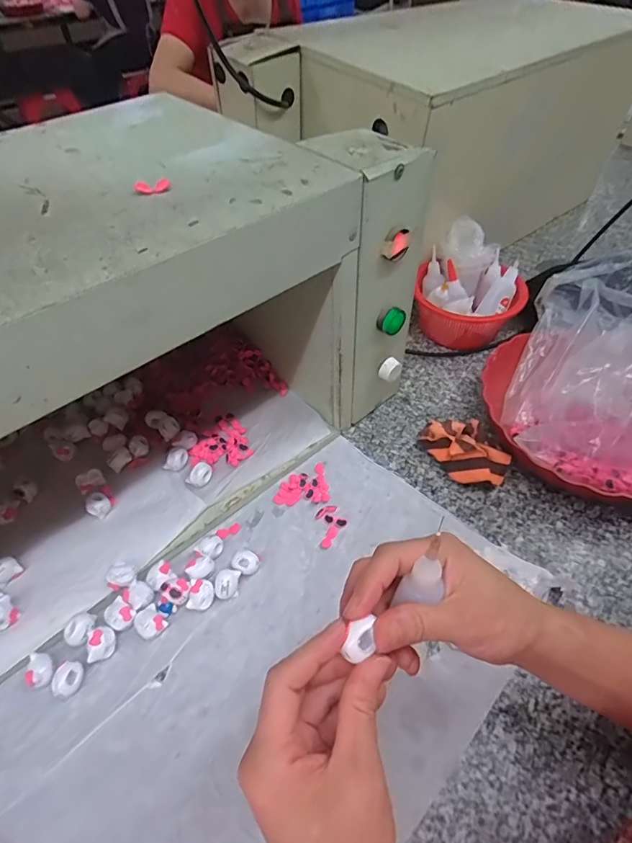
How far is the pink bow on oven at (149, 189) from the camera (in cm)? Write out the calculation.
Endpoints: (133, 189), (171, 185)
Real span ≈ 2.5 cm
Apparent span = sqrt((171 - 133)^2 + (189 - 185)^2) = 38 px
Focal length ≈ 450 px
Distance from the camera = focal length * real span / apparent span = 450 * 2.5 / 38 = 29.6 cm
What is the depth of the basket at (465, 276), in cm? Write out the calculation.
Endpoints: (420, 330), (499, 252)
Real span ≈ 15.1 cm
Apparent span = sqrt((499 - 420)^2 + (330 - 252)^2) = 111 px
Distance from the camera = focal length * real span / apparent span = 450 * 15.1 / 111 = 61.2 cm
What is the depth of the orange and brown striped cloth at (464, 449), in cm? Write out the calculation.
Endpoints: (434, 420), (499, 485)
Real span ≈ 10.2 cm
Apparent span = sqrt((499 - 434)^2 + (485 - 420)^2) = 92 px
Distance from the camera = focal length * real span / apparent span = 450 * 10.2 / 92 = 49.9 cm
